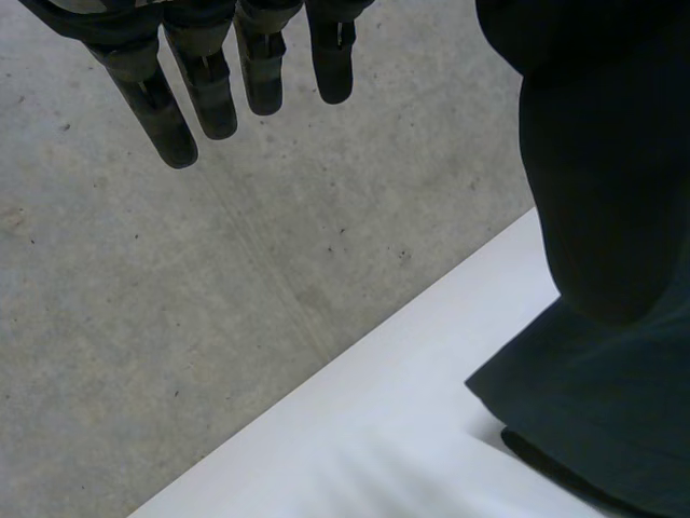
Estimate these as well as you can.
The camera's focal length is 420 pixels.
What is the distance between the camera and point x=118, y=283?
Somewhere near 22.9 in.
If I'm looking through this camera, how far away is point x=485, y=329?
18.7 in.
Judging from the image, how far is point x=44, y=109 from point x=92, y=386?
Around 14.9 in, point to point.
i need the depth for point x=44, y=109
I'd estimate 22.2 in.
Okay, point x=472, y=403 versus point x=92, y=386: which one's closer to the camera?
That would be point x=472, y=403.
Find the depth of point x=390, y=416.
Point x=390, y=416 sits about 16.4 in away.
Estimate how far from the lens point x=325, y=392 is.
22.5 in or so.
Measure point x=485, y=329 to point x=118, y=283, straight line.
About 19.2 in.
